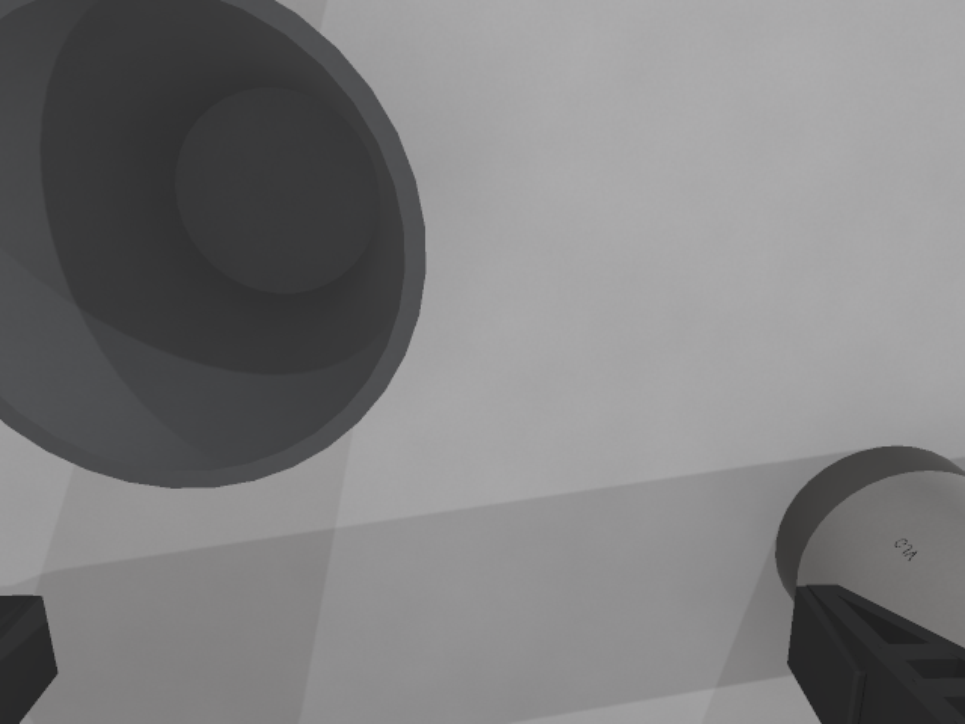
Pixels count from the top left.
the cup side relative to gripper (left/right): left
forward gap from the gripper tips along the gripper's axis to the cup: 0.083 meters
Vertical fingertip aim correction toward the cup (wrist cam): up
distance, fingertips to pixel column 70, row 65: 0.101 meters
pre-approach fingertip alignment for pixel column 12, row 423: 0.062 meters left, then 0.028 meters up
